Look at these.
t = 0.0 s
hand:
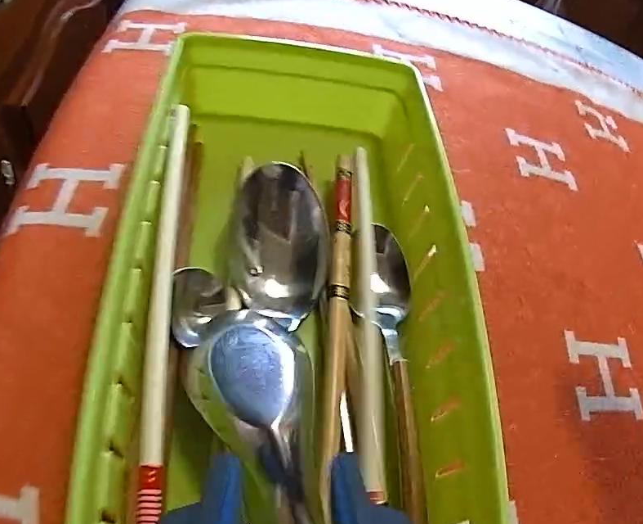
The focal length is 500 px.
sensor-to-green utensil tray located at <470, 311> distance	6 in
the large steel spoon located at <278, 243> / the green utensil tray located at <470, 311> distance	3 in
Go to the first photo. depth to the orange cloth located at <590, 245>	11 in
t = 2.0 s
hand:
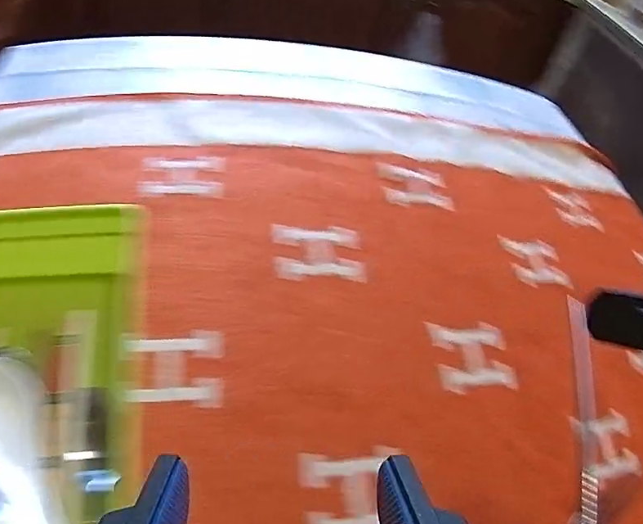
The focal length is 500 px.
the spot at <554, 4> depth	38 in
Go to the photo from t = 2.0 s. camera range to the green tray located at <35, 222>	9 in
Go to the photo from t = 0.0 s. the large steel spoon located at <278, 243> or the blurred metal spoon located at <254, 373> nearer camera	The blurred metal spoon
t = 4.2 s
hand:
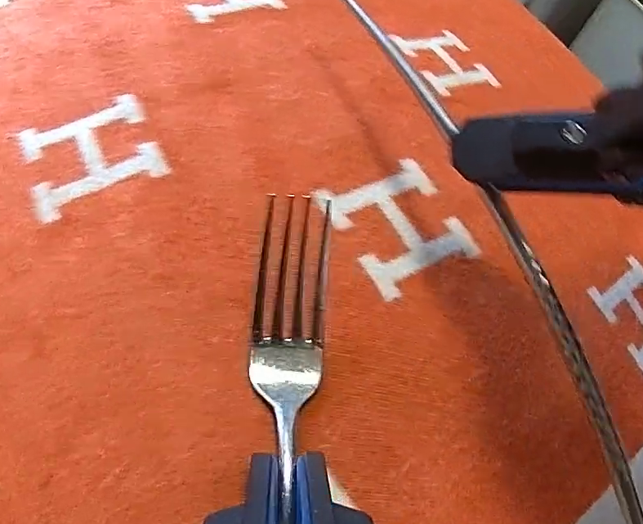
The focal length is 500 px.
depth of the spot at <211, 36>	8 in
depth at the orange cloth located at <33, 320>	5 in
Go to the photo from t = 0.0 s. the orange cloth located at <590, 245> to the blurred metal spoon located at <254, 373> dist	9 in
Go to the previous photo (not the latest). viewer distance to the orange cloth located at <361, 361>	11 in
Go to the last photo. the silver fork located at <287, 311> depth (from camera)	6 in
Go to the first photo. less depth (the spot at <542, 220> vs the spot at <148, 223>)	The spot at <148, 223>
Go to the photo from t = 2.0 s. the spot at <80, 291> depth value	10 in
